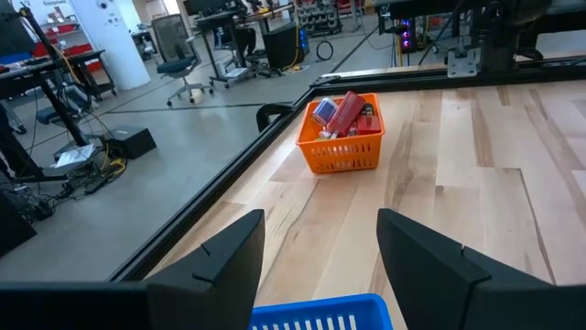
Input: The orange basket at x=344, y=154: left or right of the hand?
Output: right
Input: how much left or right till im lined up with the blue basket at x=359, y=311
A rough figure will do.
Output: 29 millimeters right
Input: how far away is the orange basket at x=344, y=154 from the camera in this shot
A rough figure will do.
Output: 386 millimeters
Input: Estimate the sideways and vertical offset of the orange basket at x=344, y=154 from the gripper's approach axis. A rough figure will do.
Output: 52 millimeters right; 60 millimeters down
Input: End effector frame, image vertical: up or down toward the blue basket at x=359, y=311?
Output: down
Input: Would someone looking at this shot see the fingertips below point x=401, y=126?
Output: yes
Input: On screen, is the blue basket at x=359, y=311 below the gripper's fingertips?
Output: yes
